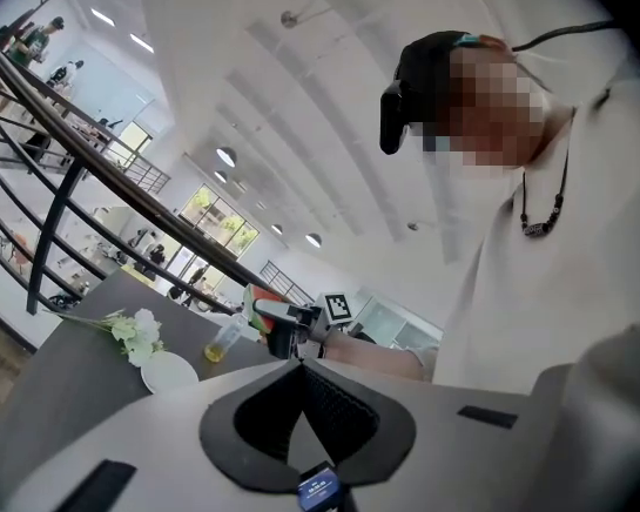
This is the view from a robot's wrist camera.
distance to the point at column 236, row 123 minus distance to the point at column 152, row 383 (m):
3.62
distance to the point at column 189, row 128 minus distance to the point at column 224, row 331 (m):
3.31
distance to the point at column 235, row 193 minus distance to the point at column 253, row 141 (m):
1.89
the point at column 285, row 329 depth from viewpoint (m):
0.31
